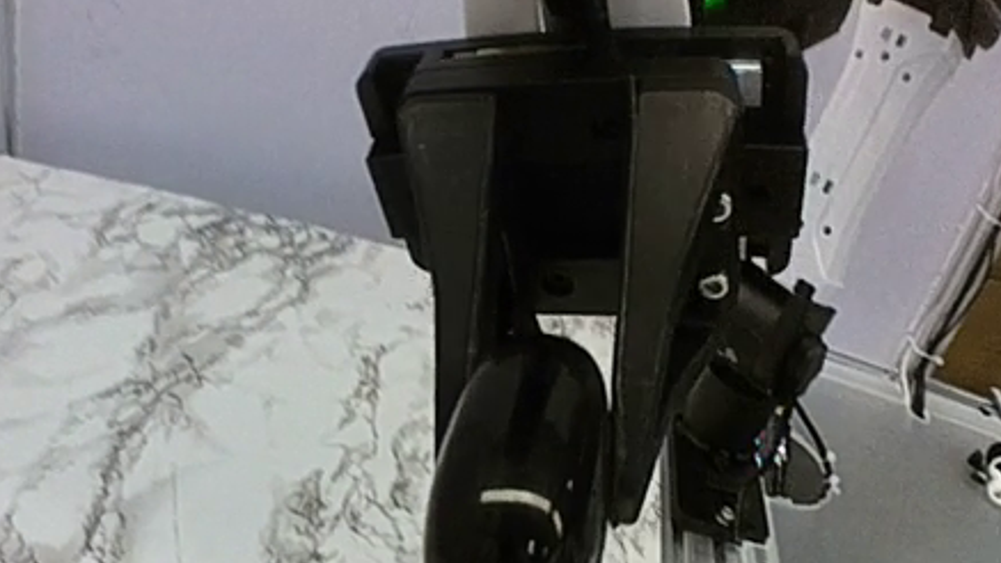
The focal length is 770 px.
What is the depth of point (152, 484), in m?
0.421
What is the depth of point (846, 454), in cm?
56.9
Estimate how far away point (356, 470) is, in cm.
46.0
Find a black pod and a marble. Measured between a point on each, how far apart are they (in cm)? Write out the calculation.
Black pod: at (514, 525), depth: about 9.5 cm
Marble: at (131, 410), depth: about 46.5 cm
Difference across the image: about 19.0 cm
Depth difference = 46.5 - 9.5 = 37.0 cm
Straight-line distance = sqrt(difference across the image^2 + depth difference^2) = sqrt(19.0^2 + 37.0^2) = 41.6 cm
